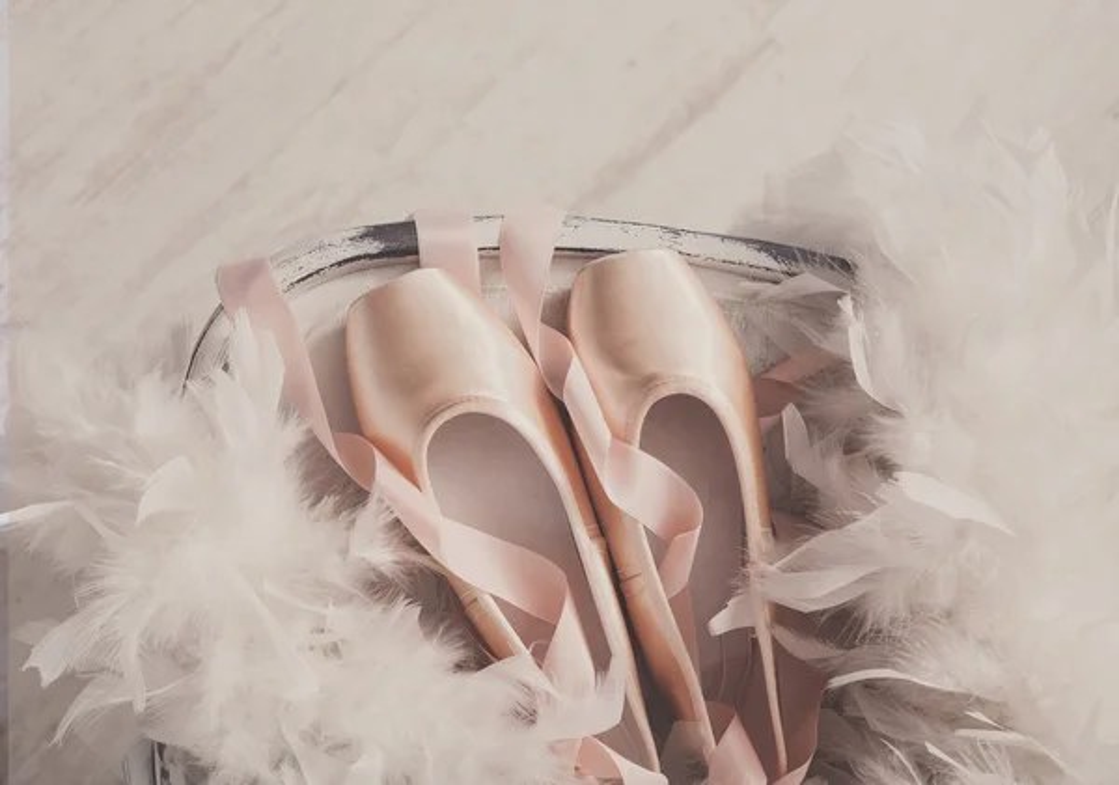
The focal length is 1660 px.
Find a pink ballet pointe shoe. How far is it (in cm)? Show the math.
Pixel: (722, 463)
Opposite edges: (629, 254), (771, 780)
Span in pixels = √((771 − 629)² + (780 − 254)²) = 545 px
True span ≈ 21.5 cm
Depth = focal length × true span ÷ span in pixels = 1660 × 21.5 ÷ 545 = 65.5 cm
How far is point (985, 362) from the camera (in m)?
0.619
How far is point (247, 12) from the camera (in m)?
0.771
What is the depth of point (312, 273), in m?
0.661
